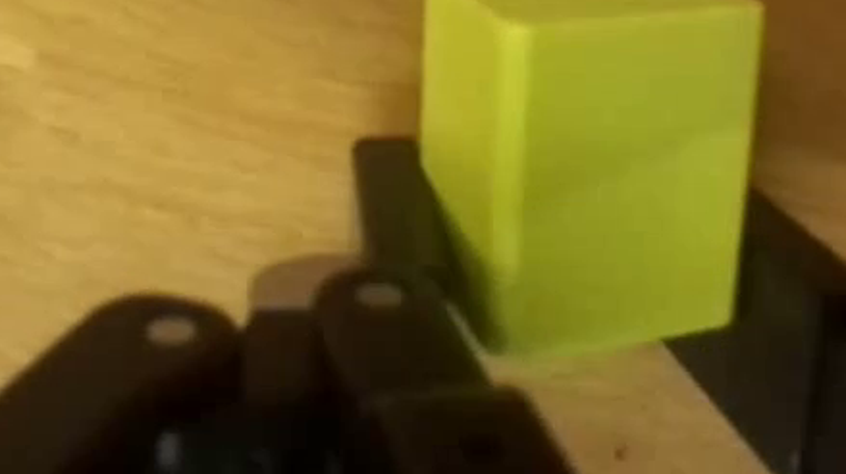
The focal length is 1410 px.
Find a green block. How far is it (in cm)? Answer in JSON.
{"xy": [590, 47], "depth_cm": 13.5}
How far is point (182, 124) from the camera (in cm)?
17.6
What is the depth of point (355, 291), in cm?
12.7
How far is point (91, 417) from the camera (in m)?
0.107
